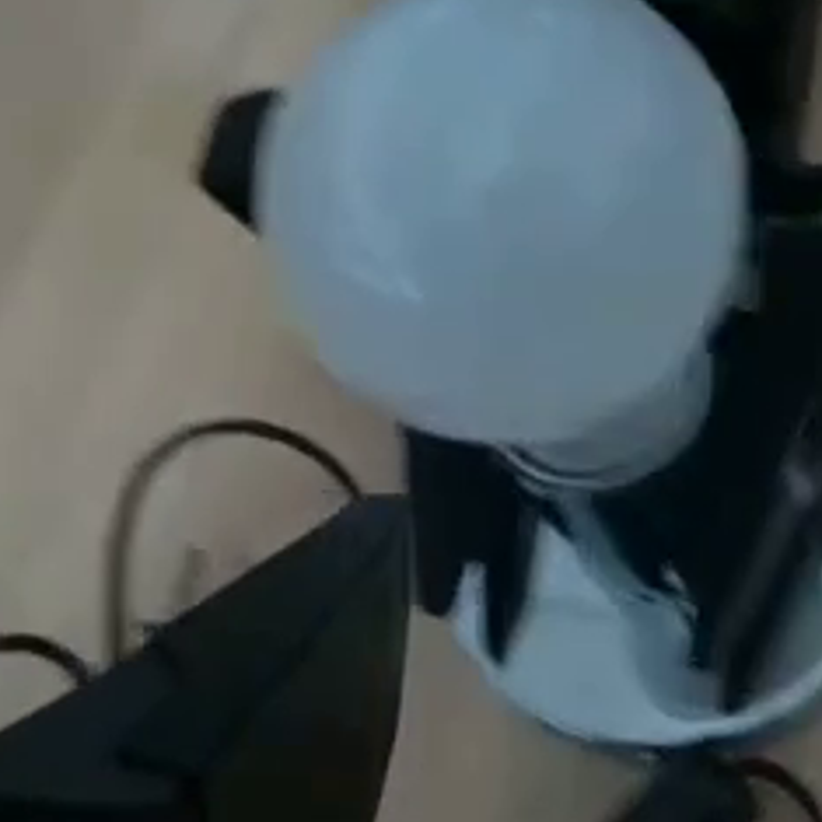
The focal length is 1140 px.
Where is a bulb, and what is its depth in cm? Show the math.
Pixel: (501, 166)
Opposite edges: (340, 37), (681, 378)
Apparent span = √((681 − 340)² + (378 − 37)²) = 482 px
Real span ≈ 5.1 cm
Distance = focal length × real span ÷ apparent span = 1140 × 5.1 ÷ 482 = 12.1 cm
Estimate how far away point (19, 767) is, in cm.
6.0
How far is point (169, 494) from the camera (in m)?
0.294
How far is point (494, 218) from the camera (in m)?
0.112
